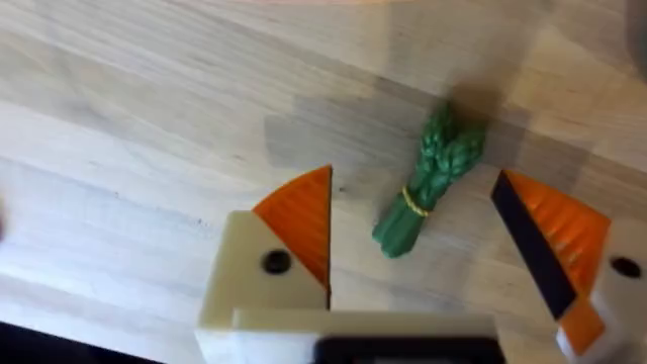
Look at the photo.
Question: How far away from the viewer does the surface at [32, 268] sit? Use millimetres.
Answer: I'd say 300 mm.

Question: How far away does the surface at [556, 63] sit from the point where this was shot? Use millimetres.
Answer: It's roughly 178 mm from the lens.

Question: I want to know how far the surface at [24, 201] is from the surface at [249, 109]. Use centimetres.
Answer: Just about 19.3 cm.

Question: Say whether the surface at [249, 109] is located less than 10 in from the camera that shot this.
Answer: yes

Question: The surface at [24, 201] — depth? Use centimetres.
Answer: 27.1 cm or so.

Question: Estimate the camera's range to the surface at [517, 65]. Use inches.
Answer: I'd say 7.1 in.

